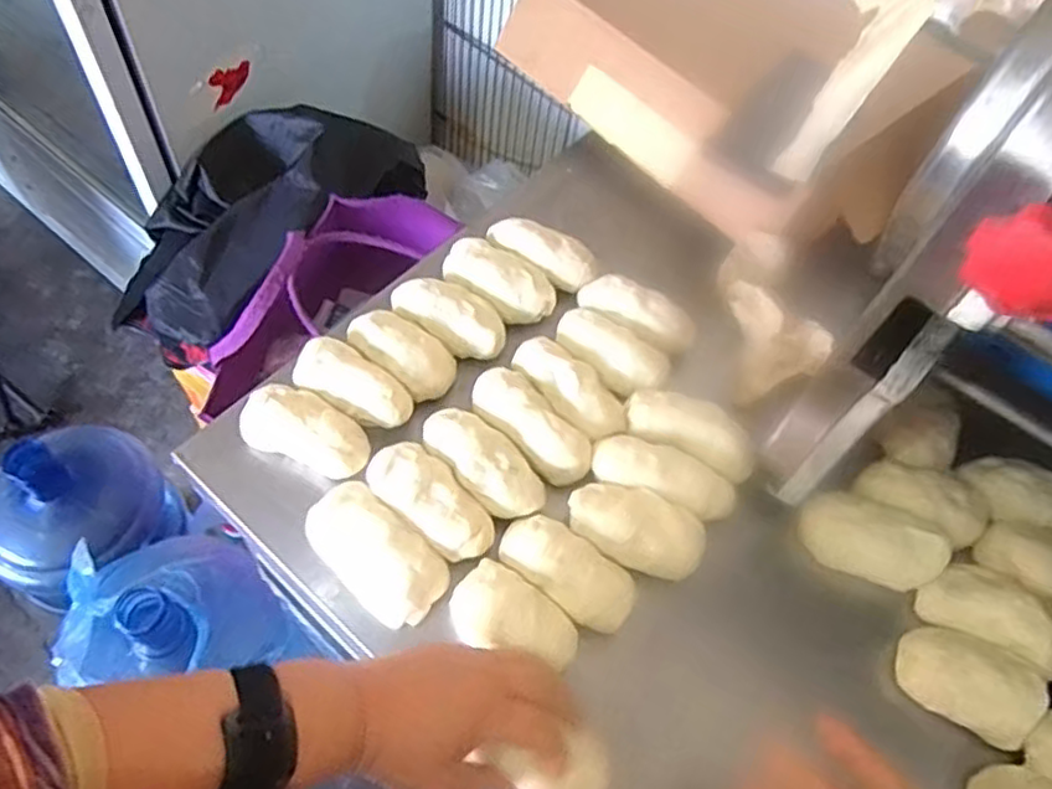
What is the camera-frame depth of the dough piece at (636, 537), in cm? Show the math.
Opposite edges: (569, 495), (701, 561)
Real size across the view ≈ 10.2 cm
Size in pixels = √((701 - 569)² + (561 - 495)²) = 148 px
Focal length ≈ 770 px
Distance = focal length × real size / size in pixels = 770 × 10.2 / 148 = 53.1 cm
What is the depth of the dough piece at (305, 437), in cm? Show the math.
Opposite edges: (243, 405), (370, 455)
Real size across the view ≈ 10.1 cm
Size in pixels = √((370 - 243)² + (455 - 405)²) = 136 px
Distance = focal length × real size / size in pixels = 770 × 10.1 / 136 = 57.2 cm
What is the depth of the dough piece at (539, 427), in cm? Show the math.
Opposite edges: (480, 375), (585, 477)
Real size across the view ≈ 10.8 cm
Size in pixels = √((585 - 480)² + (477 - 375)²) = 146 px
Distance = focal length × real size / size in pixels = 770 × 10.8 / 146 = 57.0 cm
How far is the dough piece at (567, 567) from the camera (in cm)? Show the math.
Opposite edges: (507, 527), (627, 617)
Real size across the view ≈ 9.9 cm
Size in pixels = √((627 - 507)² + (617 - 527)²) = 150 px
Distance = focal length × real size / size in pixels = 770 × 9.9 / 150 = 50.8 cm
